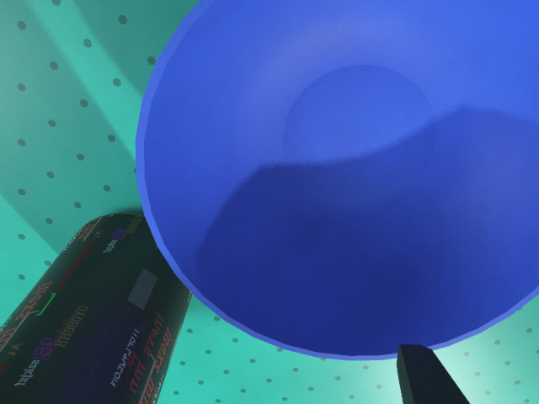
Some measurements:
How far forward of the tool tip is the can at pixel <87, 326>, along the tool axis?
I'd say 2.7 in.

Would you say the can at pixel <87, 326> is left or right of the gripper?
From what I can see, left.

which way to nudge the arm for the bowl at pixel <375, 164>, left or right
For the bowl at pixel <375, 164>, it's right.

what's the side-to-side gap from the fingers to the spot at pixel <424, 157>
My estimate is 2.9 in right.

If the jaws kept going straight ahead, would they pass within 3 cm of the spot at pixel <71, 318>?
no

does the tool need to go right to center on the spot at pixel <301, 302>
yes

